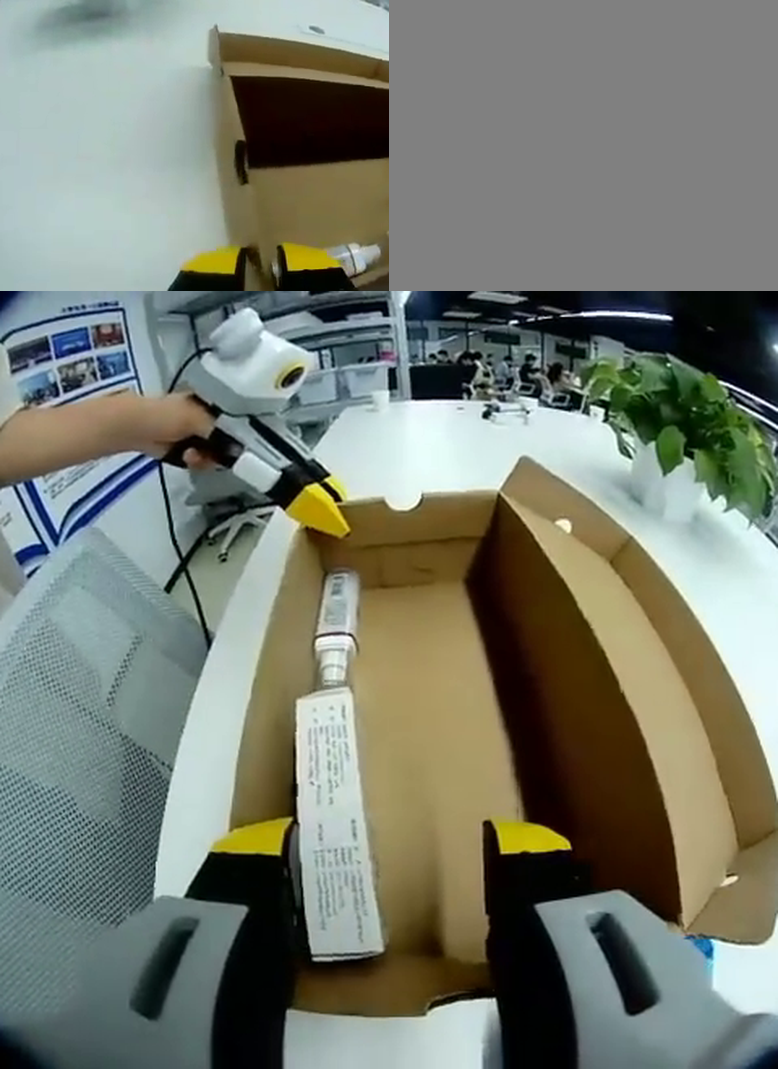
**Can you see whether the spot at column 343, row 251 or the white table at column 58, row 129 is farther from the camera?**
white table at column 58, row 129

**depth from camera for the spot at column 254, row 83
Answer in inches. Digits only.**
7

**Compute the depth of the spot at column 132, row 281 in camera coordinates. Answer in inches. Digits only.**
6

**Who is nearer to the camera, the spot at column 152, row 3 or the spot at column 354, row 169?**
spot at column 354, row 169

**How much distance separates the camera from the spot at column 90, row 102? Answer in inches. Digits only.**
11

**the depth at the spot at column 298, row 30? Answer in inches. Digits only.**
18

